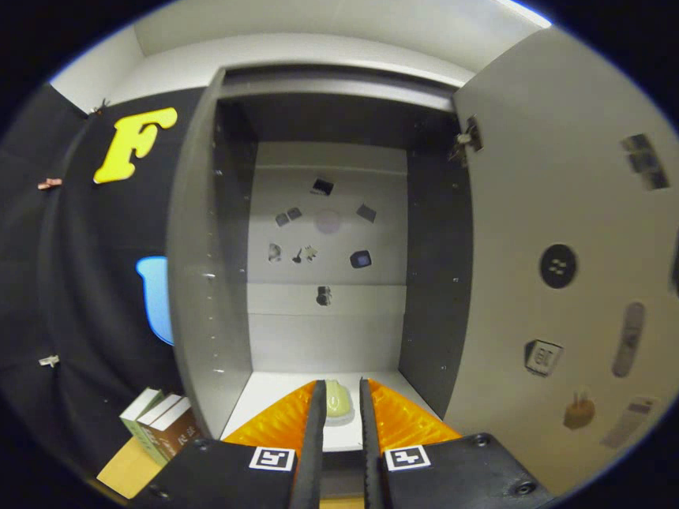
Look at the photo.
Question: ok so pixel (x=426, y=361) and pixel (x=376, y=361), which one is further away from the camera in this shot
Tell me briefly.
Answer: Pixel (x=376, y=361), by depth.

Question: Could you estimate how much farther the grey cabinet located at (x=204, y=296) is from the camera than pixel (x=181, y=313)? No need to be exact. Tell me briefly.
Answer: It's 69 mm deeper.

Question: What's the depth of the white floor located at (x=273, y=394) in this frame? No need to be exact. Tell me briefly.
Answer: Roughly 425 mm from the viewpoint.

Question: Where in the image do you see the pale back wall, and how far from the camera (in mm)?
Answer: (x=326, y=327), 540 mm

